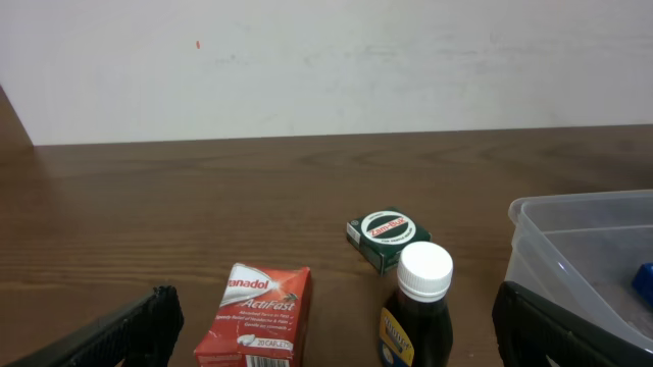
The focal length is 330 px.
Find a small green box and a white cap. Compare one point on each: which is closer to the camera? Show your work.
Small green box: at (384, 230), depth ~ 34.3 cm
White cap: at (424, 270), depth ~ 18.1 cm
Depths: 18.1 < 34.3
Answer: white cap
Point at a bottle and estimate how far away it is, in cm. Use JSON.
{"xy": [415, 332], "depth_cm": 19.8}
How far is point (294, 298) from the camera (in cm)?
26.1
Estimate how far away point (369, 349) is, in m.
0.261
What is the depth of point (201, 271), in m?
0.339
